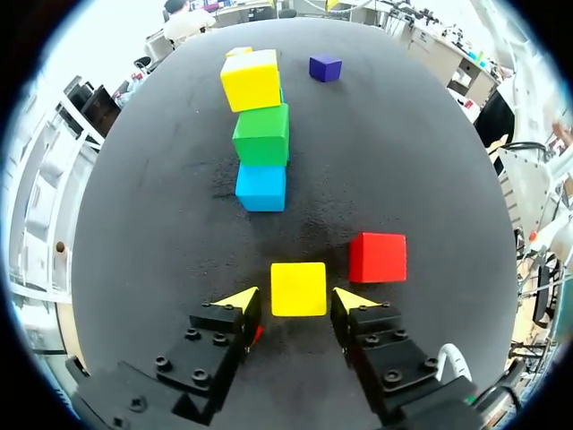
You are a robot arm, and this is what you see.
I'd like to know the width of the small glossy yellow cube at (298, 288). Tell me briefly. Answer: 3.1 cm wide.
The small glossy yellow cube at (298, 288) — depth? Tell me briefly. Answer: The small glossy yellow cube at (298, 288) sits about 9.8 cm away.
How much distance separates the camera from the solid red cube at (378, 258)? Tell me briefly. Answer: Looks like 10.7 cm.
